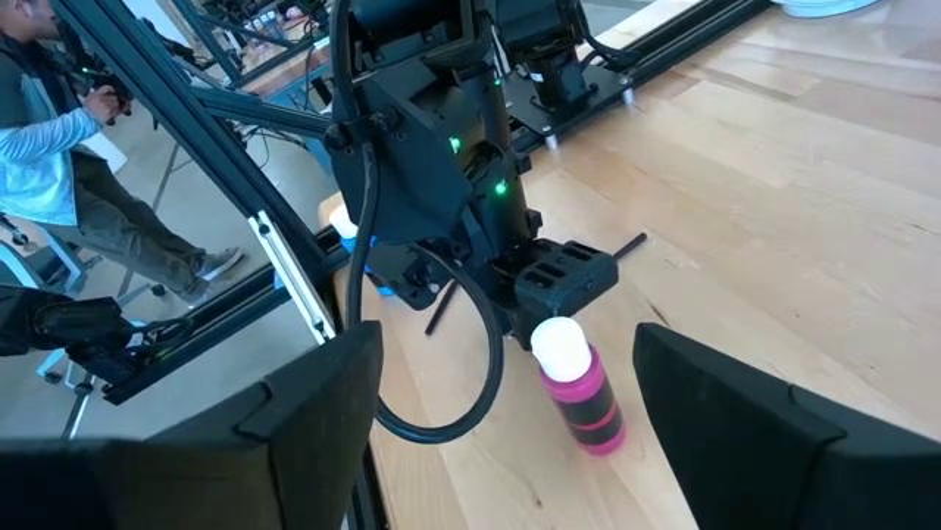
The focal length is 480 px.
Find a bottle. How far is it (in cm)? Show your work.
Position in the image: (577, 383)
Edge pixels: (552, 399), (605, 373)
Span in the image = sqrt((605 - 552)^2 + (399 - 373)^2) = 59 px
Physical span: about 3.1 cm
Distance = focal length * physical span / span in the image = 480 * 3.1 / 59 = 25.2 cm
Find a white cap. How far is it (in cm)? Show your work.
Position in the image: (560, 345)
Edge pixels: (547, 320), (576, 379)
Span in the image = sqrt((576 - 547)^2 + (379 - 320)^2) = 66 px
Physical span: about 3.4 cm
Distance = focal length * physical span / span in the image = 480 * 3.4 / 66 = 24.7 cm
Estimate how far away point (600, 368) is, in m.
0.251
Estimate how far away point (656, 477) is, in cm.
26.9
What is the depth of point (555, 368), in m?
0.241
